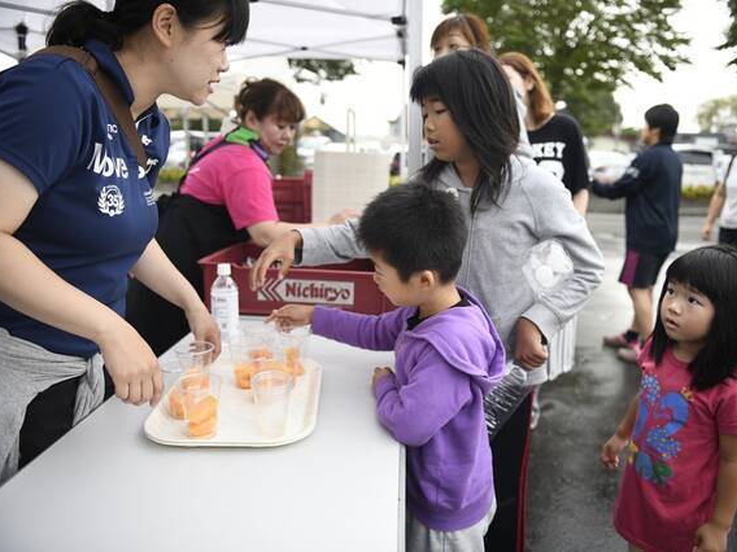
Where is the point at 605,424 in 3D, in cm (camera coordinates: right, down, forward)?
(143, 90, 341)

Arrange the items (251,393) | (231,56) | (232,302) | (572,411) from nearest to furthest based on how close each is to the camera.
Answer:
(251,393) < (232,302) < (572,411) < (231,56)

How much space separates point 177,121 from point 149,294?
12382 mm

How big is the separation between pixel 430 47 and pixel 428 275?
2284mm

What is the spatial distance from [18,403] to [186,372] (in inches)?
13.6

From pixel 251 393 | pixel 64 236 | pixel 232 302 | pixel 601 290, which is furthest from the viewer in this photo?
pixel 601 290

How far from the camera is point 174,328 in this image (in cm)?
240

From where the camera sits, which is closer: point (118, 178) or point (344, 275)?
point (118, 178)

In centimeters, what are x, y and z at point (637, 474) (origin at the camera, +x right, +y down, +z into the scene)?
(80, 59, 168)

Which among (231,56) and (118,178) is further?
(231,56)

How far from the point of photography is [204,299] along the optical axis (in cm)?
225

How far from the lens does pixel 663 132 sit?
159 inches

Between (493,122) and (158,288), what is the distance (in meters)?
1.07

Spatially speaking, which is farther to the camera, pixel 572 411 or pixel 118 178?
pixel 572 411

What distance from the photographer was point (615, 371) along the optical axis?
13.8 ft

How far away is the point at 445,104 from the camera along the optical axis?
63.3 inches

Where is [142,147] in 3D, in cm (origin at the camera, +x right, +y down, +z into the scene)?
(-51, -29, 132)

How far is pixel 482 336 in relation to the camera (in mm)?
1295

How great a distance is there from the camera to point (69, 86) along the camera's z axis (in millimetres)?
1039

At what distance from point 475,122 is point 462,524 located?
1048 millimetres

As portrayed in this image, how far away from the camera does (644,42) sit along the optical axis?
39.7 ft

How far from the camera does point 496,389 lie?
1665 mm

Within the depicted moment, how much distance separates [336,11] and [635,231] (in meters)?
2.67
